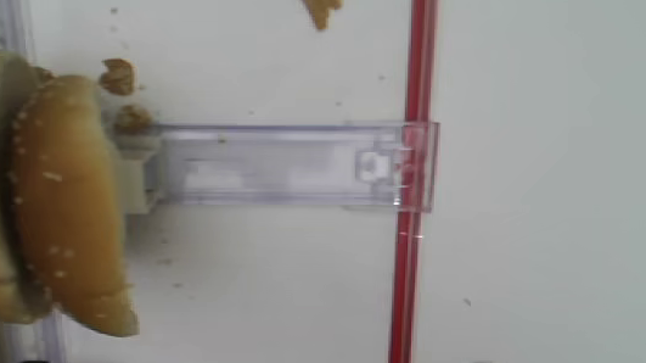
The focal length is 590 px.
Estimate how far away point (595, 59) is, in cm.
24.3
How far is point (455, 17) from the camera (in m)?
0.237
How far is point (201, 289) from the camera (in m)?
0.272
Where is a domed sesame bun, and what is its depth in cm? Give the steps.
Location: (68, 213)
Opposite edges: (53, 80), (83, 323)
Apparent span = √((83 − 53)² + (323 − 80)²) = 245 px
True span ≈ 7.4 cm
Depth = focal length × true span / apparent span = 590 × 7.4 / 245 = 17.8 cm
